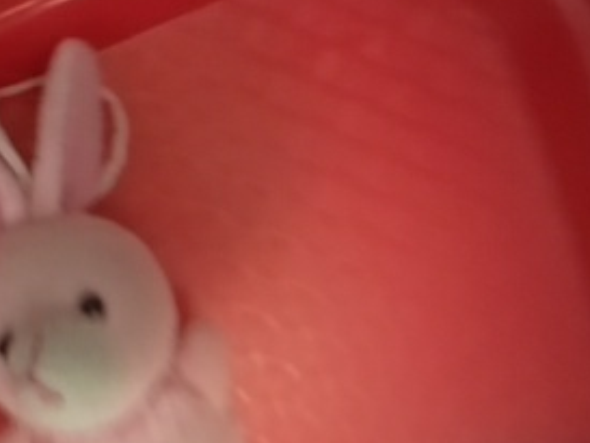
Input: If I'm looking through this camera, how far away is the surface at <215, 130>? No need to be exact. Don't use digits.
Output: One hundred thirty-eight millimetres.
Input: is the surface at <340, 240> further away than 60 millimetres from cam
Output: Yep.
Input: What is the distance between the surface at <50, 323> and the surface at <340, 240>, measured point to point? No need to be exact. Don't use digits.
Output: Sixty-four millimetres.
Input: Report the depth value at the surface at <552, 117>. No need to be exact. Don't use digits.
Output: One hundred fifty-five millimetres.
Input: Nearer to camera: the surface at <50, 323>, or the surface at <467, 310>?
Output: The surface at <50, 323>.
